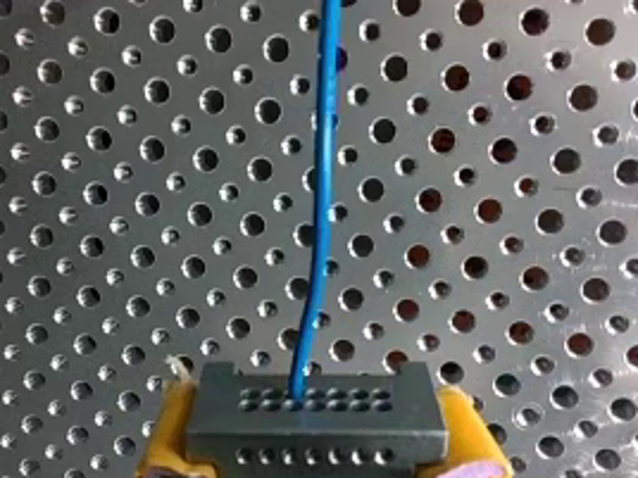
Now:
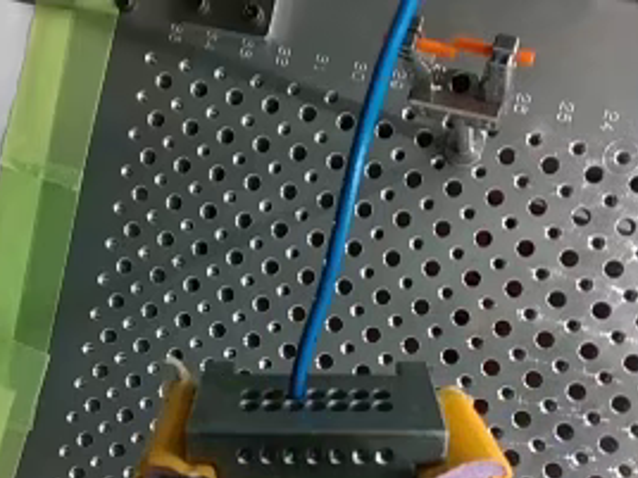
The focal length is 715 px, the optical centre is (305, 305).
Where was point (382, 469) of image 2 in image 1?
moved
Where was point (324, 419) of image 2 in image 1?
moved
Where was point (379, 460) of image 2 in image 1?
moved
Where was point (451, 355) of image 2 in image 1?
[516, 89]
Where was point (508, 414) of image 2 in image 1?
[608, 168]
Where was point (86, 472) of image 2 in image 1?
[3, 321]
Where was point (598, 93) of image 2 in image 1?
out of view
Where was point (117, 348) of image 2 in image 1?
[14, 137]
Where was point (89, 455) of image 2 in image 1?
[2, 298]
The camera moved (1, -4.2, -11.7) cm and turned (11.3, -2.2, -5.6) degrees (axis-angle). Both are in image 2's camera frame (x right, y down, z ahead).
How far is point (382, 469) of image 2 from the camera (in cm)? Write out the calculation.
Match in image 1: it moved, so can't triangulate
Depth ~ 11.5 cm
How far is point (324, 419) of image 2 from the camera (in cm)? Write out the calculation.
Match in image 1: it moved, so can't triangulate
Depth ~ 11.5 cm
